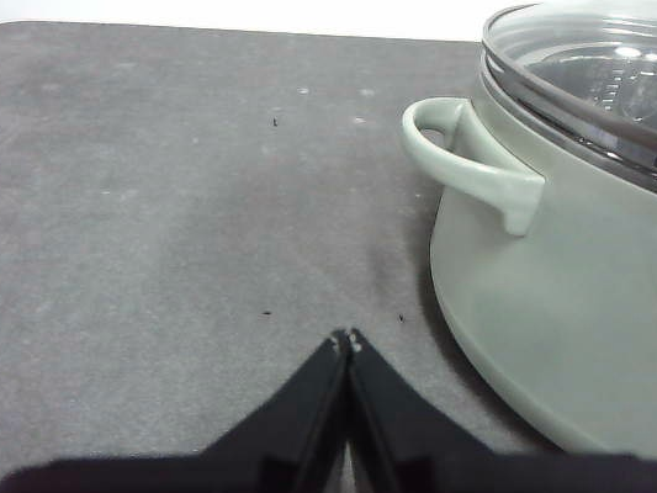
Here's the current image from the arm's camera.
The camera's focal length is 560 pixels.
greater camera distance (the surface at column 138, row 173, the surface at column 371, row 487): The surface at column 138, row 173
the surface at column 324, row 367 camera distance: 0.109 metres
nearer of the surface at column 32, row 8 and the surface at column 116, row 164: The surface at column 116, row 164
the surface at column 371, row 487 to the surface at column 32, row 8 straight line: 0.780 metres
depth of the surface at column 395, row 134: 0.495 metres
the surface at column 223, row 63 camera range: 0.617 metres
